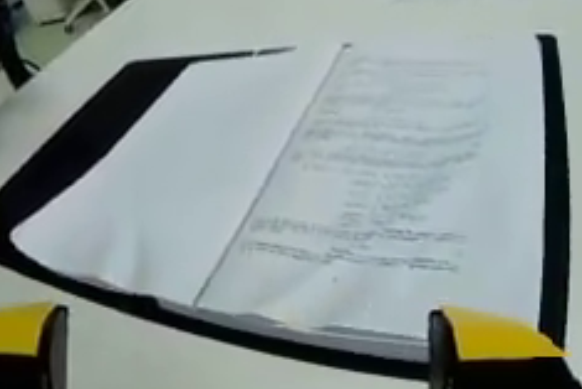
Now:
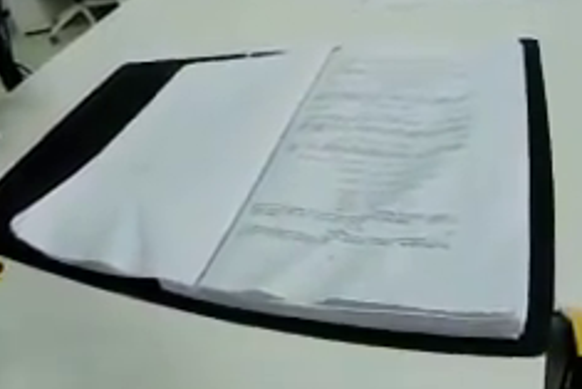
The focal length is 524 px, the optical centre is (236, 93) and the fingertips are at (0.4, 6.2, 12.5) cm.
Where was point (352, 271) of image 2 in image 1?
[357, 294]
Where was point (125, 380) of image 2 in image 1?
out of view
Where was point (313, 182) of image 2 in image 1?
[318, 194]
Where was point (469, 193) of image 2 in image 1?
[481, 207]
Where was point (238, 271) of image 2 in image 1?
[238, 291]
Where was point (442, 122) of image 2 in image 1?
[454, 129]
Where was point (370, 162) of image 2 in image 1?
[379, 173]
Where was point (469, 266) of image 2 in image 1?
[479, 287]
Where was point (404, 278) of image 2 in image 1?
[411, 302]
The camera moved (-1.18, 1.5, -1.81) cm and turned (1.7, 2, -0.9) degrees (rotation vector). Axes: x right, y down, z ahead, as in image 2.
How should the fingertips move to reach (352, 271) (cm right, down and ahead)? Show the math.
In image 1: (357, 294)
Lens distortion: too large to triangulate
Depth by eye ≈ 26.4 cm
Right of the camera ≈ 6.2 cm
Down from the camera ≈ 9.5 cm
From the fingertips = (right, down, depth) - fingertips = (6.2, 9.5, 26.4) - (0.4, 6.2, 12.5) = (5.8, 3.3, 13.9) cm
Between the fingers? no
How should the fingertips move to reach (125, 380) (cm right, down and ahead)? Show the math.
In image 1: out of view, so can't triangulate
Depth by eye ≈ 25.4 cm
Right of the camera ≈ -6.2 cm
Down from the camera ≈ 15.9 cm
From the fingertips = (right, down, depth) - fingertips = (-6.2, 15.9, 25.4) - (0.4, 6.2, 12.5) = (-6.6, 9.7, 12.9) cm
Between the fingers? no
